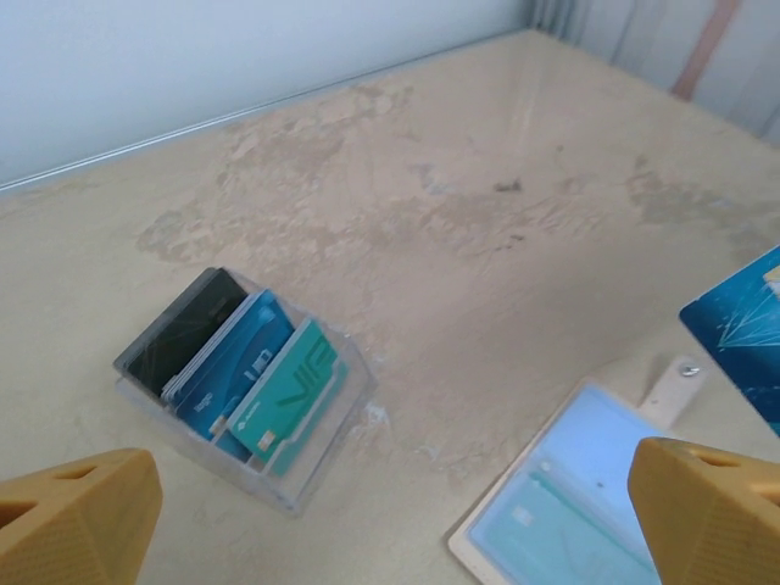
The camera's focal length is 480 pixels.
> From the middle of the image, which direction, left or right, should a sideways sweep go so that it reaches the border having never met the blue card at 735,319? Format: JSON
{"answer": "left"}
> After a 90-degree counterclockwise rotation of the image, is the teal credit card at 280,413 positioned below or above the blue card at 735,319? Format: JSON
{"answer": "below"}
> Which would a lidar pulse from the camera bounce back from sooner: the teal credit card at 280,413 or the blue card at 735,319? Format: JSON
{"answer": "the blue card"}
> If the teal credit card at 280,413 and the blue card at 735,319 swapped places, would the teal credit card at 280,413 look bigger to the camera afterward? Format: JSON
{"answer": "yes"}
